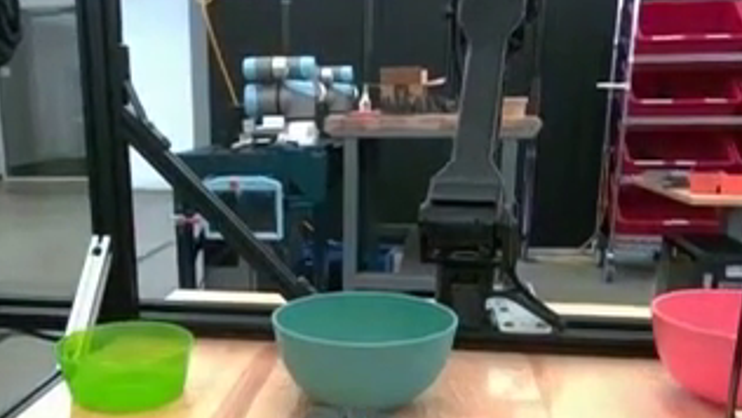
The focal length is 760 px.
If you covered the half of the photo that does show the green bowl seen at [125, 360], which half would stay visible, right or left? -> right
Which side of the green bowl seen at [125, 360] would you tap to send it toward the middle of the picture, left or right? -> left
